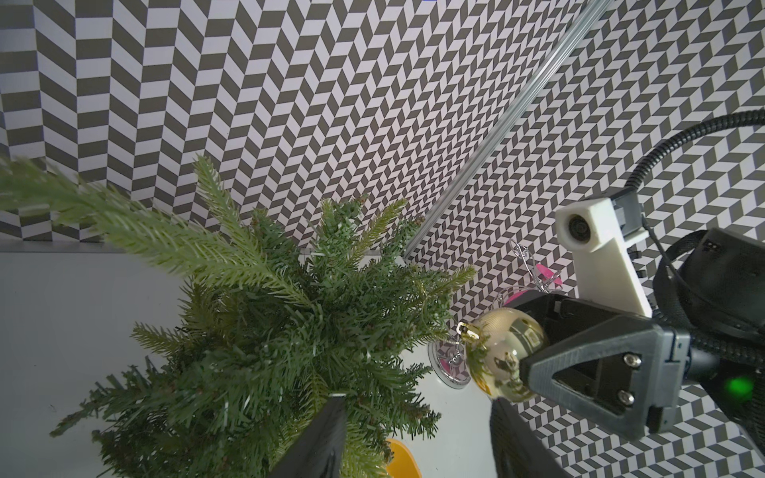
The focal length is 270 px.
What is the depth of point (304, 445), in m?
0.068
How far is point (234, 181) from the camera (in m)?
0.462
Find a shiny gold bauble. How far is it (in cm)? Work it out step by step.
Location: (503, 335)
Edge pixels: (467, 366), (546, 345)
Size in pixels = sqrt((546 - 467)**2 + (366 - 345)**2) = 82 px
Real size ~ 5.1 cm
Depth = focal length * real size / size in pixels = 270 * 5.1 / 82 = 16.8 cm
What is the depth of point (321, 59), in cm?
39.1
